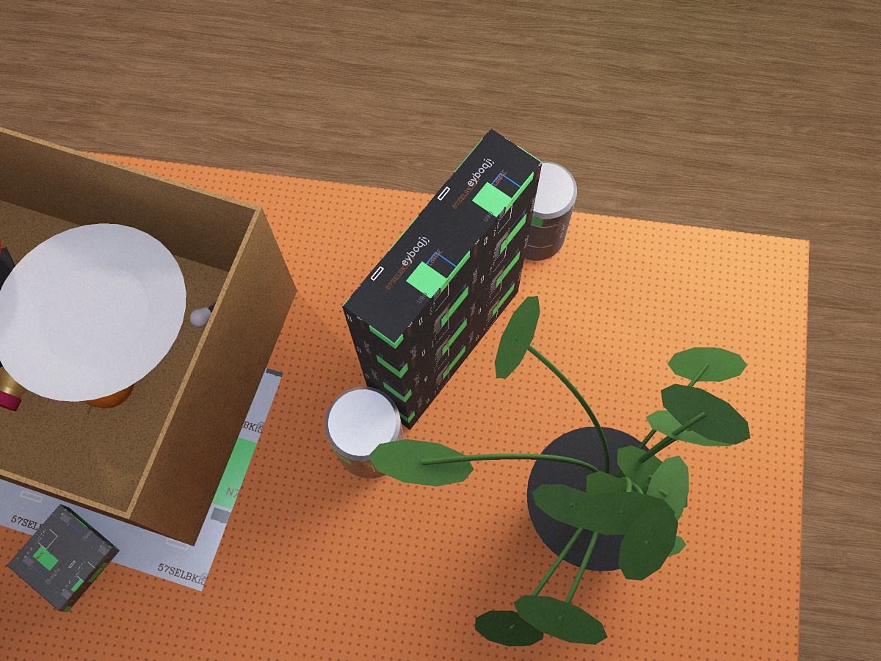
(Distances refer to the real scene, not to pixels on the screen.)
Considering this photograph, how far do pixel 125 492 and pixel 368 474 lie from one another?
10.33 inches

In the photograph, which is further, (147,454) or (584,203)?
(584,203)

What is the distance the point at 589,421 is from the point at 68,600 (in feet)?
1.86

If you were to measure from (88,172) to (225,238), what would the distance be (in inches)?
5.74

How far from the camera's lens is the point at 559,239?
1.08 metres

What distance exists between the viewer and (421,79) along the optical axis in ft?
7.09

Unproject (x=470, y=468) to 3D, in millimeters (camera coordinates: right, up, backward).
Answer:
(20, -93, -661)

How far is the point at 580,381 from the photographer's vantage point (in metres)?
1.08

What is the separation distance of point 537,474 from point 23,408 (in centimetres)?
56.7

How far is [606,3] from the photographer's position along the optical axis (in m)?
2.22

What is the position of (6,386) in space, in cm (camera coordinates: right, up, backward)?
(-45.4, -5.9, -103.3)

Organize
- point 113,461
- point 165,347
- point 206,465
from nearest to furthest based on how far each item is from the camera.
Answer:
point 165,347
point 206,465
point 113,461

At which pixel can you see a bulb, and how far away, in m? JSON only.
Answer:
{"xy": [201, 316], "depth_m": 1.085}

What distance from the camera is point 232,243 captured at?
3.352 feet

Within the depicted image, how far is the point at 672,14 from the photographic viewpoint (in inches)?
86.91

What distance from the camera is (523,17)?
220.8 centimetres

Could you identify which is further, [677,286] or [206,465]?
[677,286]

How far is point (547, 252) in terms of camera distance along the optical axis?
3.616 feet
